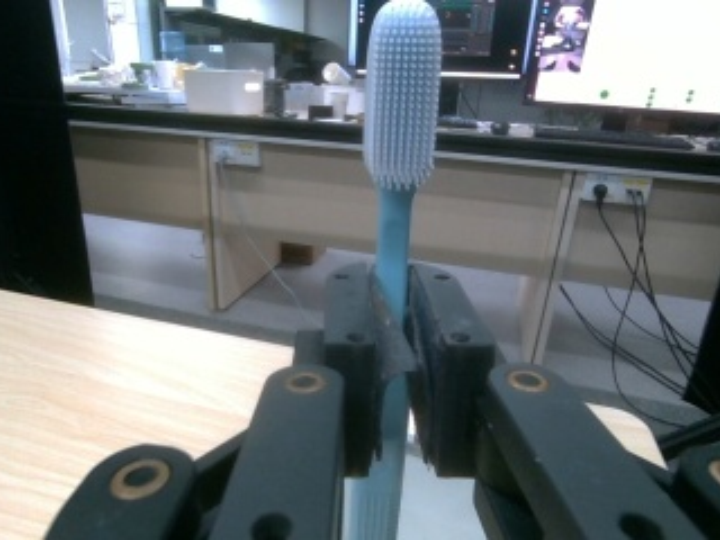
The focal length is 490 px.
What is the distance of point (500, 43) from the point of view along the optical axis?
1.667 meters

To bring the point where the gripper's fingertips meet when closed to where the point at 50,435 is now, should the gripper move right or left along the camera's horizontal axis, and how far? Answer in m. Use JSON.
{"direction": "left", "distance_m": 0.247}

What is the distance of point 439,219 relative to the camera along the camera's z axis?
154.3 cm

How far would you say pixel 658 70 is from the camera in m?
1.486

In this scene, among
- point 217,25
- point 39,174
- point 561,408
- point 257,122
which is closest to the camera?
point 561,408

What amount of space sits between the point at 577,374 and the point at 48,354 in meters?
1.553

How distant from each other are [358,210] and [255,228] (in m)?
0.385

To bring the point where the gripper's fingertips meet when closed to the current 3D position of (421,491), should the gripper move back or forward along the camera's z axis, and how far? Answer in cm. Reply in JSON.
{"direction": "forward", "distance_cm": 23.1}

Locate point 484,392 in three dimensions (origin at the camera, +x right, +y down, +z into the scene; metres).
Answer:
(0.019, 0.018, 0.074)

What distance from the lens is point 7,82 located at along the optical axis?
120.6 cm

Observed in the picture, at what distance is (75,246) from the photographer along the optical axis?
1391mm

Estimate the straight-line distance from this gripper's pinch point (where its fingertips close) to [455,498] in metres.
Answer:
0.281

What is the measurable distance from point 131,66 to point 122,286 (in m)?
0.881

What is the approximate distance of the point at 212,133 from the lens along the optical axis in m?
1.131

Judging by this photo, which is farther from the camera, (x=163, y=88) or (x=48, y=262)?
(x=163, y=88)

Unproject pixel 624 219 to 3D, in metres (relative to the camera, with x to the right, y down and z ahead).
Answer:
(0.743, -0.143, 1.401)

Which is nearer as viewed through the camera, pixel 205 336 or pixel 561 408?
pixel 561 408

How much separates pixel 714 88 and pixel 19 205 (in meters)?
2.035

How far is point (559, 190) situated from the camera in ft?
4.699

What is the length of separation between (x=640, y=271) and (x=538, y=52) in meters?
0.739

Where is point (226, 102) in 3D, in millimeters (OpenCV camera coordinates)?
(-428, -535, 1541)

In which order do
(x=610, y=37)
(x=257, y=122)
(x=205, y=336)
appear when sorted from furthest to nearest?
(x=610, y=37) → (x=257, y=122) → (x=205, y=336)

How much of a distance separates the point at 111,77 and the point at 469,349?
2.143 meters

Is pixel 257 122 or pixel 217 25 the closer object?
pixel 257 122

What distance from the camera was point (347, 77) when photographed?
1.840m

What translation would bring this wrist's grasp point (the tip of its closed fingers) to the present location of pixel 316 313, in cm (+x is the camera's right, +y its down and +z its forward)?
(-17.5, 16.2, 176.5)

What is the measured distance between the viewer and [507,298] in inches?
85.13
